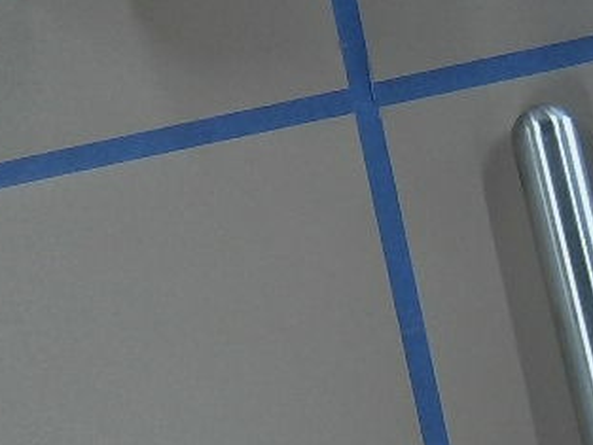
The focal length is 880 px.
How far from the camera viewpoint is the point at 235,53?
350 mm

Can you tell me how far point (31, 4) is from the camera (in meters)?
0.355

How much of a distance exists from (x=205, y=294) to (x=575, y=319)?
142 millimetres

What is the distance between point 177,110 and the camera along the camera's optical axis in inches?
13.81

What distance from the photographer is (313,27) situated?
1.145 ft

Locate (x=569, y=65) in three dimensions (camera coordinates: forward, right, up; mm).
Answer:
(344, 106, 61)

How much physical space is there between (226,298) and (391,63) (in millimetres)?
112

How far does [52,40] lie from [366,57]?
12.3cm

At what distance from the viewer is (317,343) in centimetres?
34.5

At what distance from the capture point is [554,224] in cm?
32.6

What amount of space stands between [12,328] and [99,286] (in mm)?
38

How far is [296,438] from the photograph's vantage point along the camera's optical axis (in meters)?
0.344

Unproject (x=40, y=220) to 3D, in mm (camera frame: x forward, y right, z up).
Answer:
(352, -100, 0)

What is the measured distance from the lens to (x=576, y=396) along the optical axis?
0.327 m

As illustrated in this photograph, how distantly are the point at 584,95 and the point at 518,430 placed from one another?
0.439ft

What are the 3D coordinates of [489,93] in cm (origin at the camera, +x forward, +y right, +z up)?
(34.5, 7.5, 5.0)

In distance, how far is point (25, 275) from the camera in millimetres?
352
